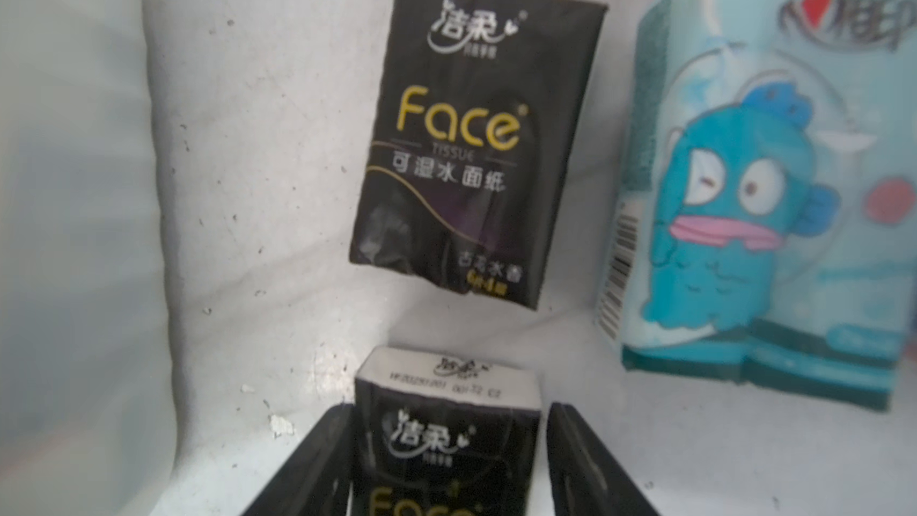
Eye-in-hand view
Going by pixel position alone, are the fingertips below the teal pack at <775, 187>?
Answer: Yes.
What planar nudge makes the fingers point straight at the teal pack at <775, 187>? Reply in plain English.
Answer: Shift 5.7 cm to the right and 6.4 cm up.
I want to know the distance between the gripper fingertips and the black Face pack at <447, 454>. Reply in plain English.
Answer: Close to 1.1 cm.
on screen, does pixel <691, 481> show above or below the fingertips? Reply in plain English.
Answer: Pixel <691, 481> appears below the fingertips in the photo.
